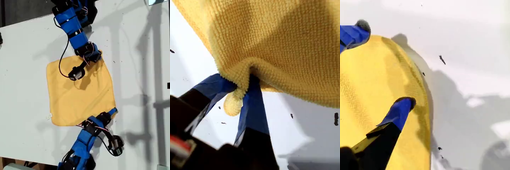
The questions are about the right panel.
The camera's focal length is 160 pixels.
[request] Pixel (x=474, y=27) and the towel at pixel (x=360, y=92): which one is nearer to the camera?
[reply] Pixel (x=474, y=27), it seems.
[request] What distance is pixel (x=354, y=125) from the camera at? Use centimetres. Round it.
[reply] It's roughly 22 cm from the lens.
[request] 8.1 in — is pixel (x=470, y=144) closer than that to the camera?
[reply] yes
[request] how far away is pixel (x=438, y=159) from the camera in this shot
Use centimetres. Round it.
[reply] Depth: 17 cm.
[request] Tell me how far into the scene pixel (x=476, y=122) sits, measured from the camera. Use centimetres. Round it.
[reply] Looks like 14 cm.
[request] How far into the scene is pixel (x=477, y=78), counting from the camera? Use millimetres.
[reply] Around 133 mm.
